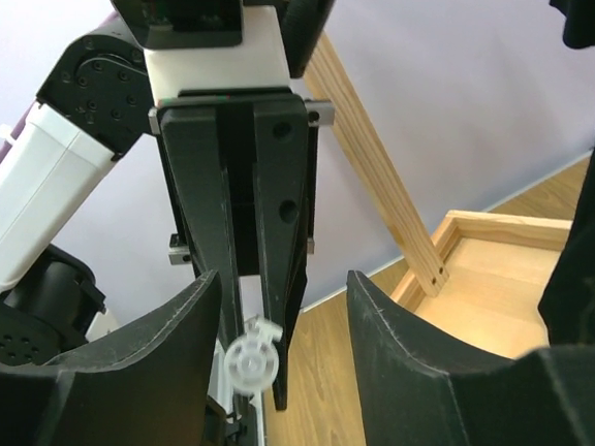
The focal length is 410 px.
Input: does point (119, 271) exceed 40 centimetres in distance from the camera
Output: Yes.
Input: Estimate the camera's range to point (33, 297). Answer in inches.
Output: 13.4 inches.
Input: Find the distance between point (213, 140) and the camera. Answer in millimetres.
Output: 158 millimetres.
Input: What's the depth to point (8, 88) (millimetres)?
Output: 551 millimetres.
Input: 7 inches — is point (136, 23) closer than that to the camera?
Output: Yes.
